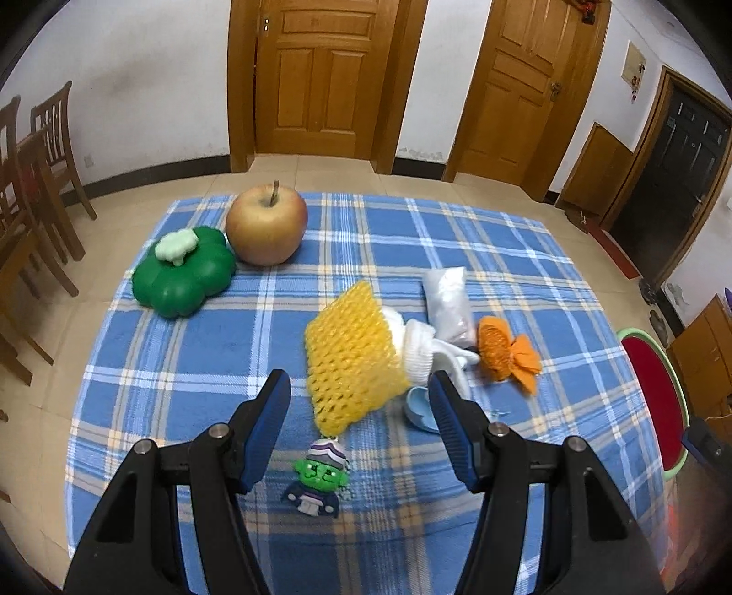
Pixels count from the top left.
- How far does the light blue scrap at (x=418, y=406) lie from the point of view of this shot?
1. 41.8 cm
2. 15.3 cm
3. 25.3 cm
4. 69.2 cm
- 2. 15.3 cm
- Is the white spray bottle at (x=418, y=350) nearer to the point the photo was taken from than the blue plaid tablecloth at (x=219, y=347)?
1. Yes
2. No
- 1. Yes
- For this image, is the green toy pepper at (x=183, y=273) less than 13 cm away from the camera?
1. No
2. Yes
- 1. No
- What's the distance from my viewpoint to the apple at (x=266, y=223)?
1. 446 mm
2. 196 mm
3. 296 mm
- 2. 196 mm
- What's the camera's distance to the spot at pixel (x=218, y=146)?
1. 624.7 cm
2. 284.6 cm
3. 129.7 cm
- 3. 129.7 cm
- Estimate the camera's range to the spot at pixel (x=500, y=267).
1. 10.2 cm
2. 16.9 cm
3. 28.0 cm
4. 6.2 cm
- 3. 28.0 cm
